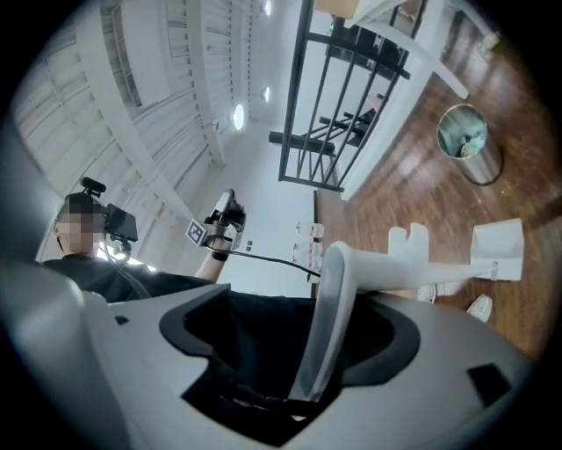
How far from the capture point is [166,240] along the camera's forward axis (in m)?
2.155

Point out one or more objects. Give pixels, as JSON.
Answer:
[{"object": "pan", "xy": [499, 250]}]

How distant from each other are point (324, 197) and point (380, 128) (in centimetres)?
188.7

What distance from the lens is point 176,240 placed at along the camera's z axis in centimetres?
231.4

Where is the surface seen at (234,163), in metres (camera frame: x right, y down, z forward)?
(-1.360, -1.671, 3.510)

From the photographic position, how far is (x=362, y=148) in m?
1.211

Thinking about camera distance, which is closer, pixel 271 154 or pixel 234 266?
pixel 234 266

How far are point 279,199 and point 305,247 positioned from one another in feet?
4.316

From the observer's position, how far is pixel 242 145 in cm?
396.6

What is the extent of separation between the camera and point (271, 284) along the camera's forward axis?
225.3cm

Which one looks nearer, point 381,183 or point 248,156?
point 381,183

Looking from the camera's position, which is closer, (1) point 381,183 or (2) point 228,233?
(2) point 228,233

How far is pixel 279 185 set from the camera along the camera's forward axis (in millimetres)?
3305

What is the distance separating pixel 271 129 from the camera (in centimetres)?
467.2

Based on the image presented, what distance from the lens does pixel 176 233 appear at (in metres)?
2.375

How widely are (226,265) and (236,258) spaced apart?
22.5cm

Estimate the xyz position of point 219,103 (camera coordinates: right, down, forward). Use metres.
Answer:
(-1.680, -3.227, 2.714)

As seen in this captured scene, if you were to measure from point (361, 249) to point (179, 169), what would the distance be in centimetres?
332.8
